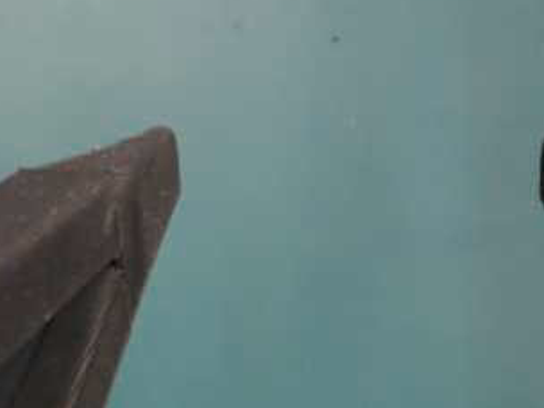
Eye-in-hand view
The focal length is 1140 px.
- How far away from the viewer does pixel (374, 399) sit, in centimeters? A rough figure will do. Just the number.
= 26
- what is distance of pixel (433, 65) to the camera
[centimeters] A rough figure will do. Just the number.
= 29
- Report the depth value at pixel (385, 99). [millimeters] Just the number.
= 290
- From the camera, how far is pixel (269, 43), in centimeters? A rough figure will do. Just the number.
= 30
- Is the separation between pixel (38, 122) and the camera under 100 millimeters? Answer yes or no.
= no
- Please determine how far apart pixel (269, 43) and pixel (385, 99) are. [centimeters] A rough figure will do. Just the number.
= 3
